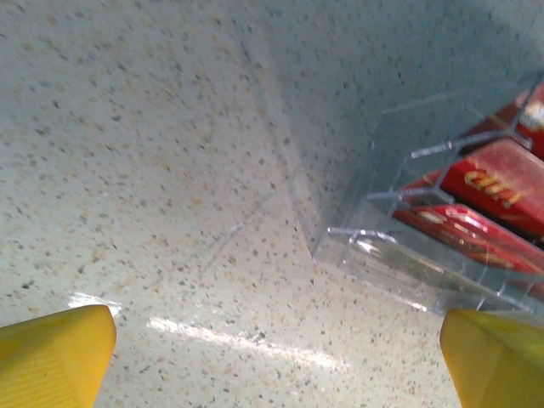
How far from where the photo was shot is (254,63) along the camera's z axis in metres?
0.183

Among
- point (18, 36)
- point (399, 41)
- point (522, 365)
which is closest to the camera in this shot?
point (522, 365)

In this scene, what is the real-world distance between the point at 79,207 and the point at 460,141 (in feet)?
0.598

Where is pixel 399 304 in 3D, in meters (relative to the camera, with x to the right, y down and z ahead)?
(0.087, 0.069, 0.224)

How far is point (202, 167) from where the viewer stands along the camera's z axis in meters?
0.184

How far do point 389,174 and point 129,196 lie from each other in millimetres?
156

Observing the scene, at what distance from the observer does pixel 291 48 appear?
0.187 m

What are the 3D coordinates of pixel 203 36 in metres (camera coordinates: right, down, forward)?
(-0.036, -0.089, 0.175)

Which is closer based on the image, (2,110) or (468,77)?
(2,110)

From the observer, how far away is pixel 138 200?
0.584 ft

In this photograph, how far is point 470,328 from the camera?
80 millimetres

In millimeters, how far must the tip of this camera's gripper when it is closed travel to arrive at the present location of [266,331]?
120

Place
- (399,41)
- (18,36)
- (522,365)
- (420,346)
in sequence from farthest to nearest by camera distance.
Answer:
(420,346), (399,41), (18,36), (522,365)

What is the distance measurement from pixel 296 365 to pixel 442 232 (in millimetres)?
122

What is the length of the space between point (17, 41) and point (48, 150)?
0.171 ft

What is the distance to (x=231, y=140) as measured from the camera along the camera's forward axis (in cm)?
18.5

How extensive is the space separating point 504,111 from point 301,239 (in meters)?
0.120

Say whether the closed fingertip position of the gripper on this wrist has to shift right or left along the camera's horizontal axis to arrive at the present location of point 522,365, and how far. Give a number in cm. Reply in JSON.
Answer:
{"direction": "right", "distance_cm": 4.8}

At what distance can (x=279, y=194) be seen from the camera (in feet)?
0.641

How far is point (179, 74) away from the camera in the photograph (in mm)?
175

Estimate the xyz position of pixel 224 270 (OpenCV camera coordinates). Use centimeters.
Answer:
(-2.8, 3.9, 19.3)

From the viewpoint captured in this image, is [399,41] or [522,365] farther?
[399,41]

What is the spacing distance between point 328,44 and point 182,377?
0.214 m

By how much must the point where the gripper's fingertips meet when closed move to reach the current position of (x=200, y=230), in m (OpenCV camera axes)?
(-0.042, -0.019, 0.094)

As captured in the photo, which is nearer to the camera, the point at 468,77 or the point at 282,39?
the point at 282,39

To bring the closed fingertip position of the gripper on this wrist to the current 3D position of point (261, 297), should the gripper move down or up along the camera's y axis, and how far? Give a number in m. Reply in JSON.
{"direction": "down", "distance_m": 0.023}

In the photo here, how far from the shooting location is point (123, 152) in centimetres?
17.3
